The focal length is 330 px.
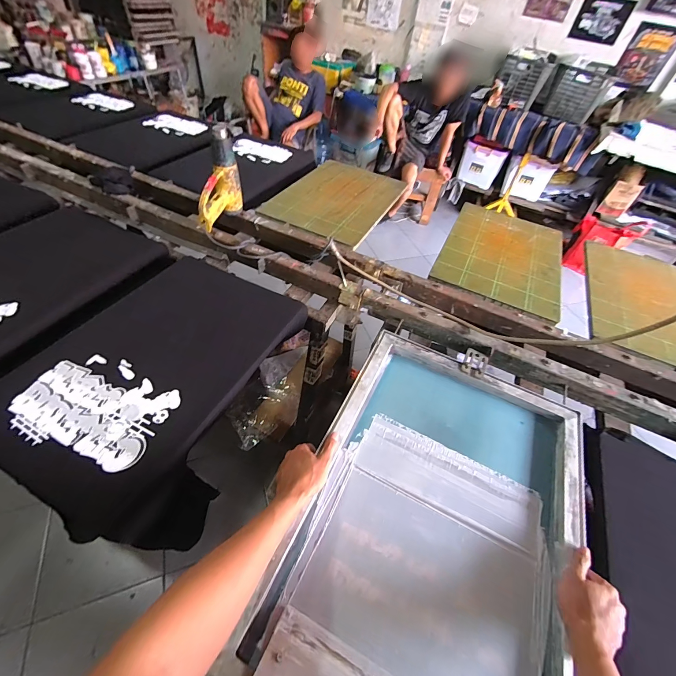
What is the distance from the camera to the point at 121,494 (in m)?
0.560

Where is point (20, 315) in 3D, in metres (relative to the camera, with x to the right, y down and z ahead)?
(-0.768, -0.054, 0.785)

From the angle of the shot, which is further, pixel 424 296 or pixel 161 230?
pixel 161 230

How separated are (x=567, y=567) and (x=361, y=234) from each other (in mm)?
1052

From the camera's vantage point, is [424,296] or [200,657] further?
[424,296]

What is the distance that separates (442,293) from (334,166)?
99.8 centimetres

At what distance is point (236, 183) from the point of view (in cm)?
103.1

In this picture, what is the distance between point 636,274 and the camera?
1.237 m

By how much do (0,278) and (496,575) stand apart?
131.1cm

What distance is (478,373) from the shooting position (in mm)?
763

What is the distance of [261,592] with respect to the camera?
1.508 ft

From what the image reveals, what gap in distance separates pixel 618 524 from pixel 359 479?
0.881 m

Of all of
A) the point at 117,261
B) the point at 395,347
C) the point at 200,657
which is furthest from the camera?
the point at 117,261

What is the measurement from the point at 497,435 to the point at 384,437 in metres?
0.247

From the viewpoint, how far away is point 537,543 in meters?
0.564

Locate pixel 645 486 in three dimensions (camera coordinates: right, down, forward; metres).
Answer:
(0.818, 0.394, 0.864)

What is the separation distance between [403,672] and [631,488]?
2.797 feet

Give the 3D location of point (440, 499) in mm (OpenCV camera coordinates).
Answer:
(185, 292, 588)

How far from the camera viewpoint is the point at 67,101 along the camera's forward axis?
1.881m

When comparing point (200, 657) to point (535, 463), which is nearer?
point (200, 657)

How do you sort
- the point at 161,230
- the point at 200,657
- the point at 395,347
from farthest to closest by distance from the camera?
the point at 161,230 > the point at 395,347 > the point at 200,657

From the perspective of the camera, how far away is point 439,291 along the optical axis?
3.092ft

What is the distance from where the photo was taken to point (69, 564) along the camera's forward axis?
1.205 metres
